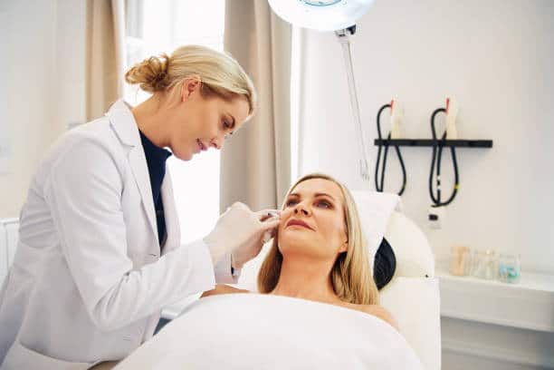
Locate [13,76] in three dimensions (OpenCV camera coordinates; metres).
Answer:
(-1.74, -0.71, 2.79)

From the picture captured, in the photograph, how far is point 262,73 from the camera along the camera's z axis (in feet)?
7.34

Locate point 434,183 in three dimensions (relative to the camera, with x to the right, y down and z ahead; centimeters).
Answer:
(76, -1, 206)

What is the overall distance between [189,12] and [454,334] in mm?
2488

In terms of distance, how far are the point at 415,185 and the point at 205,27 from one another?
5.57 ft

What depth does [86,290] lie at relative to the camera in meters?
0.81

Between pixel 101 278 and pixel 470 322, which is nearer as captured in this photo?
pixel 101 278

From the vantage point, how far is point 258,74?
7.47 feet

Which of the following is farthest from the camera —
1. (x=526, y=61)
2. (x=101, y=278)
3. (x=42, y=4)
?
(x=42, y=4)

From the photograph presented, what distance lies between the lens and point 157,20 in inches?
114

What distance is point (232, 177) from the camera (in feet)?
7.77

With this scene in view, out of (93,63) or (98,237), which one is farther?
(93,63)

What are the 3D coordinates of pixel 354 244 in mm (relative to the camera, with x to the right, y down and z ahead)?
(246, 189, 1349)

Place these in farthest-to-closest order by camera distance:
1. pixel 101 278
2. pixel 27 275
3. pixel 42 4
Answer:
pixel 42 4 > pixel 27 275 > pixel 101 278

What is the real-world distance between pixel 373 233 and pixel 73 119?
7.92 ft

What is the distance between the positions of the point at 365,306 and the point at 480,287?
0.84 metres

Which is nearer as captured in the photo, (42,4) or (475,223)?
(475,223)

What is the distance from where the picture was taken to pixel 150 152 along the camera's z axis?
1081mm

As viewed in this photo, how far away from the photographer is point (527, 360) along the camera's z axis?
1911 mm

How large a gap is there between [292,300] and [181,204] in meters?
2.02

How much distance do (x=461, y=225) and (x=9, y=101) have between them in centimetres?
284

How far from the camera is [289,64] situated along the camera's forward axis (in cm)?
224

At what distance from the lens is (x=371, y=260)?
4.65 ft
